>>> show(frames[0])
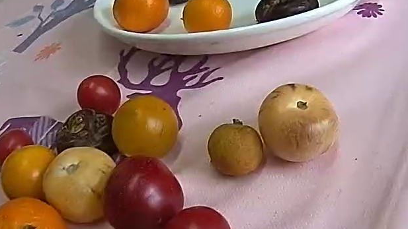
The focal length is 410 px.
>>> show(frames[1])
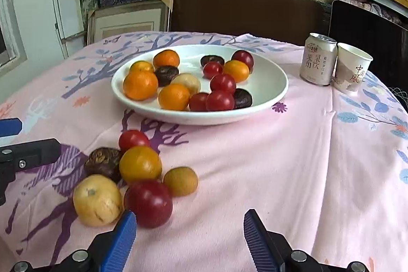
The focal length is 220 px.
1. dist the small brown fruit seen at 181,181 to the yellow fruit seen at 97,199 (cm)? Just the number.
6.7
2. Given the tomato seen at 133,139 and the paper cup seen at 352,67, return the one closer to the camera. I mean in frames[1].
tomato
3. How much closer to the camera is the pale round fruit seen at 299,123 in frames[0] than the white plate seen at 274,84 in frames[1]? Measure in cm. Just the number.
9.0
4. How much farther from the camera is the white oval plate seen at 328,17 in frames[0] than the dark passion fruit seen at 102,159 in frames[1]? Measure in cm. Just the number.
7.4
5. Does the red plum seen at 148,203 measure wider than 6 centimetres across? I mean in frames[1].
no
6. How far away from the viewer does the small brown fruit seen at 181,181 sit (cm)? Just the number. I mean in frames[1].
17.3
